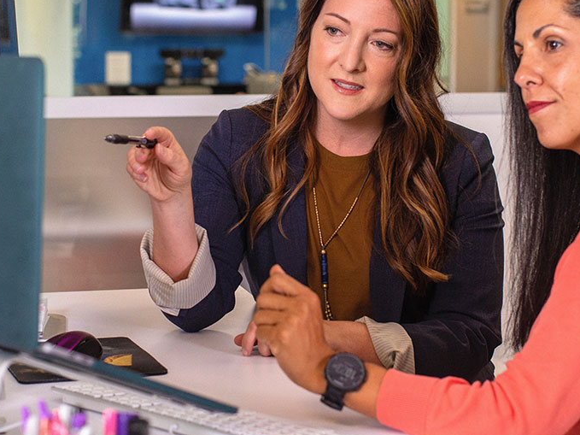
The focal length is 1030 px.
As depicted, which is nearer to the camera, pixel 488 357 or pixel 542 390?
pixel 542 390

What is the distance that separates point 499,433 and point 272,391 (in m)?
0.41

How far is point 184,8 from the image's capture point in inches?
306

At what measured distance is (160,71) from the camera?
7.74 meters

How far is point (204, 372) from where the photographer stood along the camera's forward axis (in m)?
1.58

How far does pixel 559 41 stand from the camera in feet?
4.27

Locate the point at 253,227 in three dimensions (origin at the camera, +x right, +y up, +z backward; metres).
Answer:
(-0.07, -0.02, -1.90)

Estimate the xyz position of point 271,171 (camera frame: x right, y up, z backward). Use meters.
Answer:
(-0.03, 0.08, -1.90)

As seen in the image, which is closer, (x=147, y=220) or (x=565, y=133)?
(x=565, y=133)

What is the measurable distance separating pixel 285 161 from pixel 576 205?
1.90 feet

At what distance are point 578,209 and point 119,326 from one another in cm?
82

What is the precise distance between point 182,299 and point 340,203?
1.20 feet

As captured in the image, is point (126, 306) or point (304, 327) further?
point (126, 306)

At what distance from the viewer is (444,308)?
6.02ft

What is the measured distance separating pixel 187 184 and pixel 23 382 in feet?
1.33

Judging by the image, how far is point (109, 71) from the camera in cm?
768

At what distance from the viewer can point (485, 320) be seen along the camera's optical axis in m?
1.81

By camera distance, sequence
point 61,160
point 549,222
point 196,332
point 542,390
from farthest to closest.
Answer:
1. point 61,160
2. point 196,332
3. point 549,222
4. point 542,390

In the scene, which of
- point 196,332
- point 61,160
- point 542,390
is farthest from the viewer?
point 61,160

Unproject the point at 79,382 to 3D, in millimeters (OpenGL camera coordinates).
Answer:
(-290, -227, -1442)

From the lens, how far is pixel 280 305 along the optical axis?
4.25 feet

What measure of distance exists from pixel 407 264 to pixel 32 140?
0.99 metres

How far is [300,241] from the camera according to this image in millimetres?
1875
